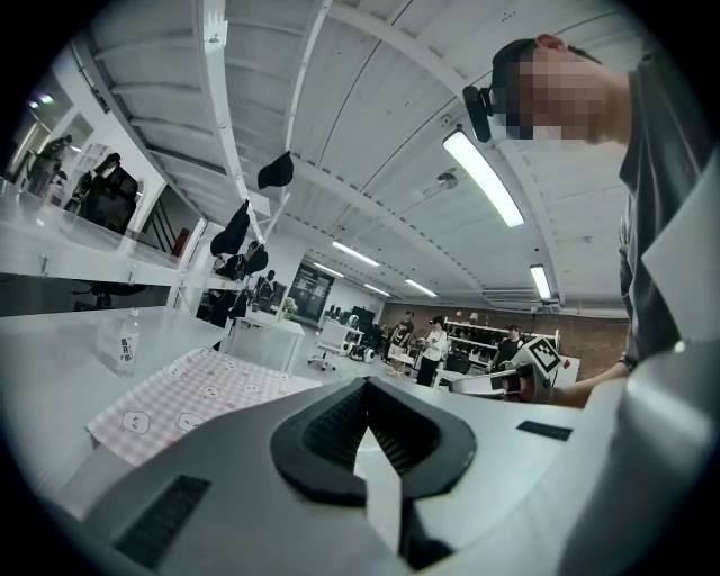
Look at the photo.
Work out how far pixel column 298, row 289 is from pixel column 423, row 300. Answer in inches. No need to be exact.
About 132 inches.
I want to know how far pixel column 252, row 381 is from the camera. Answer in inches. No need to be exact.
25 inches or so.
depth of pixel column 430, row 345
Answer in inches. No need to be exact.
The camera is 114 inches from pixel column 430, row 345.
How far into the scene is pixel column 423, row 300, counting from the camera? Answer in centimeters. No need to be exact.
Roughly 461 centimeters.
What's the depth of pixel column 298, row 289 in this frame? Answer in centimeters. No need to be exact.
403 centimeters.
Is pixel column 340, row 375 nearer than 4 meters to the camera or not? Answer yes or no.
Yes
